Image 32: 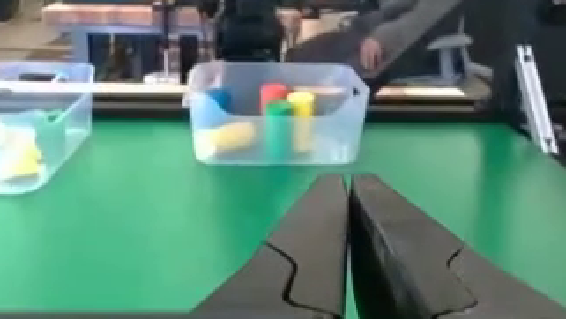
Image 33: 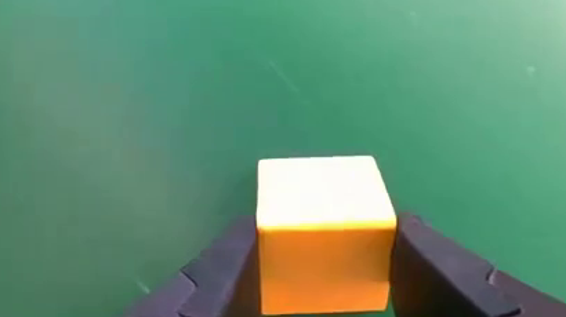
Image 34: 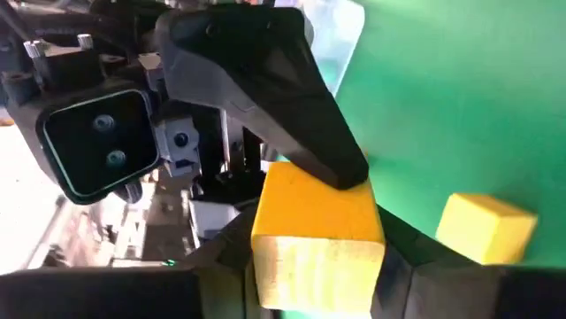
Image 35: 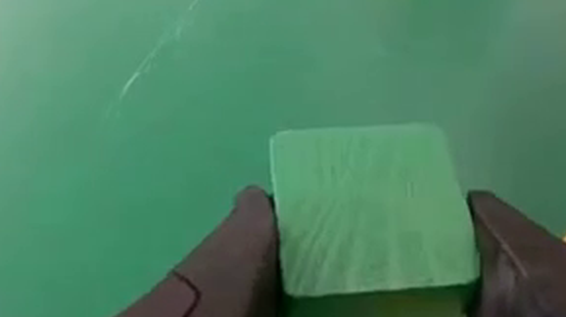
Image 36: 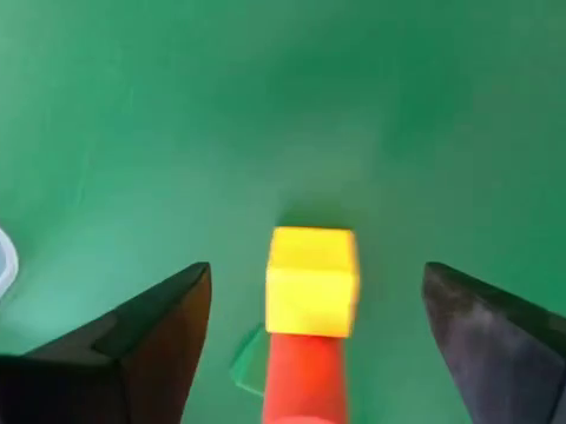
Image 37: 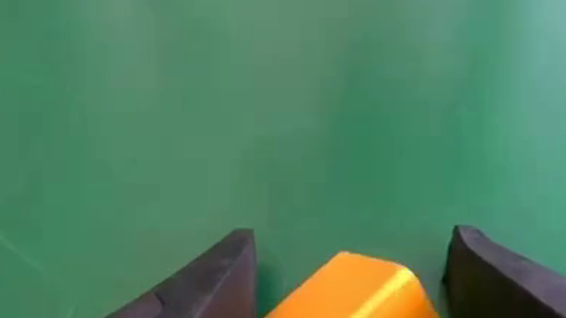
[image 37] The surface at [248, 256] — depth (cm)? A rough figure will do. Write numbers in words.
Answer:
nine centimetres
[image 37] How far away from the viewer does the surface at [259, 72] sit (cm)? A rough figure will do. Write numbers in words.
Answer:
fifteen centimetres
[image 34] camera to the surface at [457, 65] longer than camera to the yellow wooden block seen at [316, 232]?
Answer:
yes
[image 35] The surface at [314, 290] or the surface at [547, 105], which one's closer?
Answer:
the surface at [314, 290]
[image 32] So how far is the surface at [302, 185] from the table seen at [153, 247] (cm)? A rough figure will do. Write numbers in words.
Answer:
seventeen centimetres
